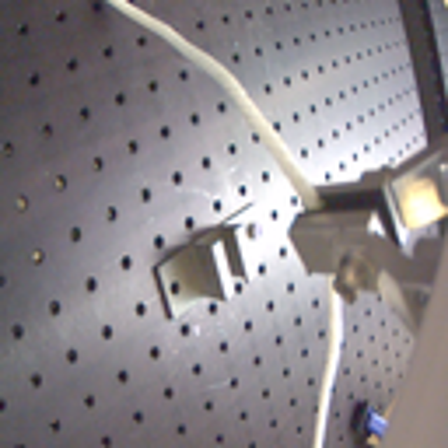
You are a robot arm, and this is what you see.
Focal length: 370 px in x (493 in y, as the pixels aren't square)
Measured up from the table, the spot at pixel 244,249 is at 25 millimetres.
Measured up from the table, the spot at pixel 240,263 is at 21 millimetres.
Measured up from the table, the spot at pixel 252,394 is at 0 millimetres.
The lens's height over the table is 218 millimetres.
